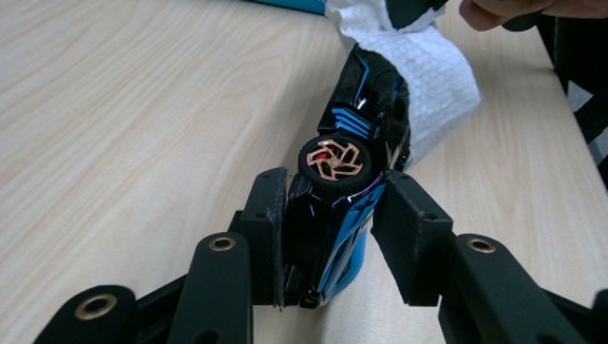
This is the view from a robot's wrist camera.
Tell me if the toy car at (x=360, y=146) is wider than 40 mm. No.
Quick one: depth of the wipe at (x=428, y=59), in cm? 13 cm.
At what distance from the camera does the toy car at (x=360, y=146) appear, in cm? 9 cm.
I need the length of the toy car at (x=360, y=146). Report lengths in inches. 3 in.
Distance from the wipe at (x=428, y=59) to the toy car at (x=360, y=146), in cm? 7 cm.
